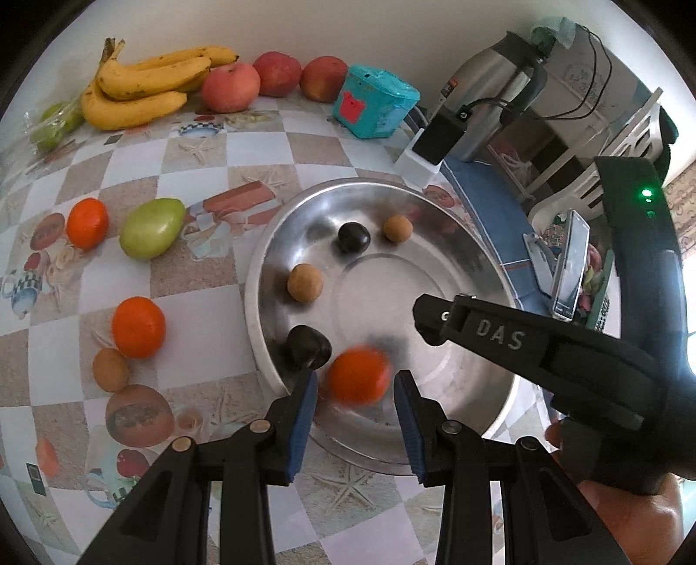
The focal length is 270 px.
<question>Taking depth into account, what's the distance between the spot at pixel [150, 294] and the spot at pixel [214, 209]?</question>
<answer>My estimate is 86 millimeters.</answer>
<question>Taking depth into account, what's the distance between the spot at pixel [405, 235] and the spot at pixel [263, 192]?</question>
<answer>My estimate is 132 millimeters.</answer>
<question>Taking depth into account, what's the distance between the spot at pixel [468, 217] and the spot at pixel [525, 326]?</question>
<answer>My estimate is 298 millimeters.</answer>
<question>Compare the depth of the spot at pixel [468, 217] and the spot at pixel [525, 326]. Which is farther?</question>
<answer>The more distant is the spot at pixel [468, 217].</answer>
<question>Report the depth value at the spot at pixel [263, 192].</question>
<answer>The spot at pixel [263, 192] sits about 210 millimeters away.</answer>
